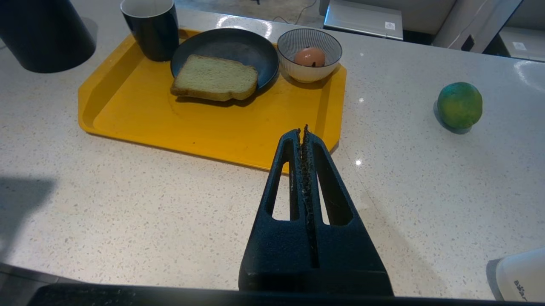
How far from the camera would you say the point at (488, 125) is, in cm? No need to be exact. Reply in plain English.
Answer: Depth: 47 cm.
Range to the point at (62, 232), in cm? No need to be exact. Reply in plain English.
Answer: 34 cm from the camera.
How much distance lies between the point at (67, 100) and the point at (35, 250), point to point, in cm? No need to be exact. Reply in plain English.
Answer: The distance is about 26 cm.
how far the point at (62, 232) from the point at (59, 266)
(in cm) No need to be exact. Reply in plain English.
Answer: Just about 4 cm.
By how much does the camera's distance to the point at (276, 24) exceed its distance to the point at (35, 250), in cm? No need to be exact. Reply in plain English.
Answer: Close to 29 cm.
please estimate depth for the point at (283, 17)
(in cm) No need to be exact. Reply in plain English.
Answer: It's roughly 210 cm from the lens.
Check: the point at (67, 100) nearer than 35 cm to camera? Return a boolean.
Answer: false
The point at (59, 266): more than 70 cm from the lens or not? Return a boolean.
Answer: false
